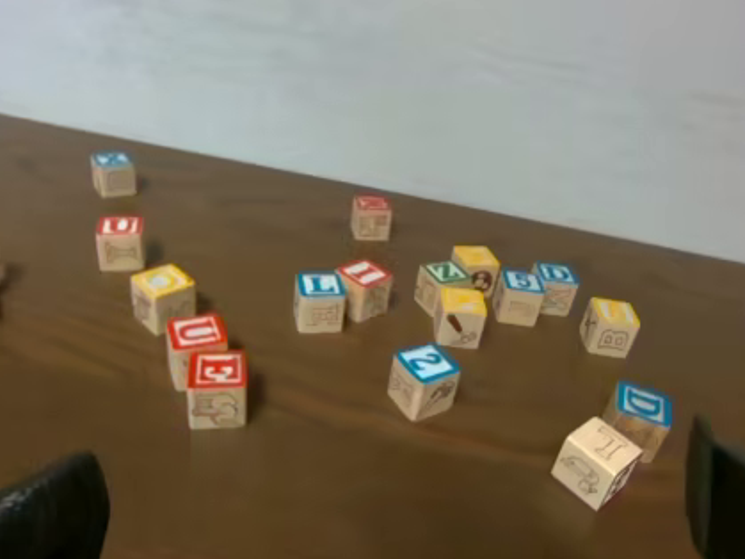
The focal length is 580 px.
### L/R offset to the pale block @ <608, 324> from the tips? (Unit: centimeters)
I need to move sideways to line up with the pale block @ <608, 324>, and the move is 15 cm right.

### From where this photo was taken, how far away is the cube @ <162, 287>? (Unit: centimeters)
In camera coordinates, the cube @ <162, 287> has a depth of 36 cm.

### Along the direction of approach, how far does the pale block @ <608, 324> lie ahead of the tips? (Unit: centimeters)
Measured along the approach axis, the fingertips are short of the pale block @ <608, 324> by 29 cm.

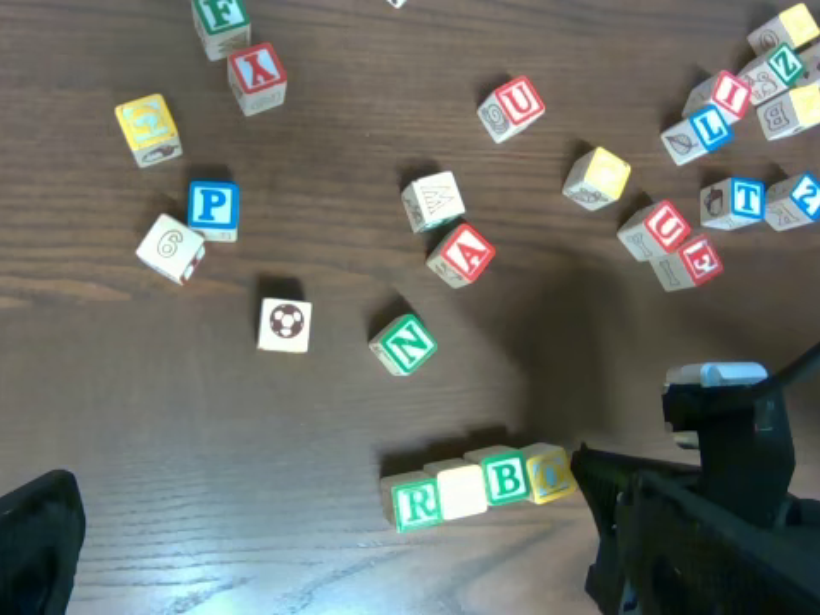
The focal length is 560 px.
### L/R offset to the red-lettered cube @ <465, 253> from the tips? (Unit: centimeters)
I need to move sideways to line up with the red-lettered cube @ <465, 253>, and the move is 8 cm right.

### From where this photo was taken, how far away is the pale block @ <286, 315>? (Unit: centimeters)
In camera coordinates, the pale block @ <286, 315> has a depth of 34 cm.

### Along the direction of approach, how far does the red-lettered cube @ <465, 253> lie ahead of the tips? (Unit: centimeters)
Measured along the approach axis, the fingertips are short of the red-lettered cube @ <465, 253> by 28 cm.

